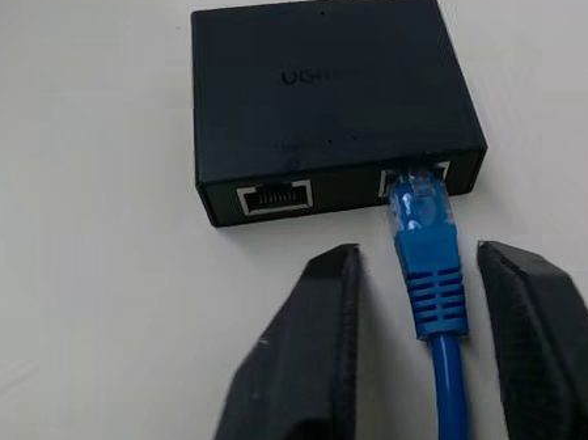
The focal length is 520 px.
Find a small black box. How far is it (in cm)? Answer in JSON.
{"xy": [324, 96], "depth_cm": 10.8}
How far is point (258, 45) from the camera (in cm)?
11.3
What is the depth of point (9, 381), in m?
0.097
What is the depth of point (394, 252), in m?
0.114
